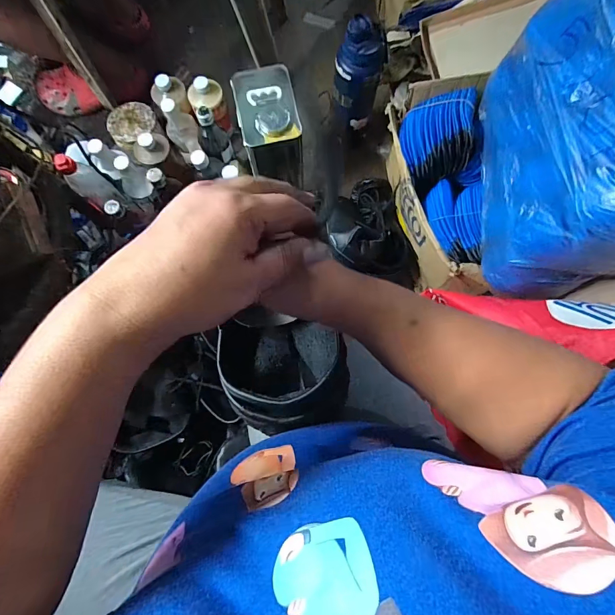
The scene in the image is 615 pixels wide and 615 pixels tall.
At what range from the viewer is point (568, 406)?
23.7 centimetres

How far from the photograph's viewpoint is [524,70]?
0.525 m

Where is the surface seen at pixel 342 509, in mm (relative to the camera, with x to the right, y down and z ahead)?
(18, 104, 191)

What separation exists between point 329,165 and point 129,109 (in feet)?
1.541

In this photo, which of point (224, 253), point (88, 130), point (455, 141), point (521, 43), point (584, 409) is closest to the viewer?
point (224, 253)

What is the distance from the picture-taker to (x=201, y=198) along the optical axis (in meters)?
0.194

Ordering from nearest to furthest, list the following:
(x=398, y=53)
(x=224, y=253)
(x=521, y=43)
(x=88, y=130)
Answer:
(x=224, y=253), (x=521, y=43), (x=398, y=53), (x=88, y=130)

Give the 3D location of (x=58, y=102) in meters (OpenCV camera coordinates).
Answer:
(-0.602, -0.495, 0.900)

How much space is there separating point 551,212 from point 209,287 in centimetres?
47.4

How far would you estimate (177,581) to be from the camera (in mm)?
205

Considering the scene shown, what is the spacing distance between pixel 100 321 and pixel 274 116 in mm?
621

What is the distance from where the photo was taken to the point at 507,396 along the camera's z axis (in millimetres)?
241

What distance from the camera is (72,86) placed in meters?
0.900

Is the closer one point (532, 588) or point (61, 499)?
point (532, 588)

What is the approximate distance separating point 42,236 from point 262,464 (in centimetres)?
50.7

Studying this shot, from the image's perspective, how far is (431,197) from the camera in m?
0.659

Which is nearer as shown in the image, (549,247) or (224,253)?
(224,253)

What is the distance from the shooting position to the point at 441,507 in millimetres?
177

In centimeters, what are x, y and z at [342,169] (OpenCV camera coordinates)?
(8.2, -32.7, 88.5)

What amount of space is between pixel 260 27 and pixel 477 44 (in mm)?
446

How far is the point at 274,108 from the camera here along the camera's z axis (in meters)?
0.682

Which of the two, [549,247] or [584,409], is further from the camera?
[549,247]

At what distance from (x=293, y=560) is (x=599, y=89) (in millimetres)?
565
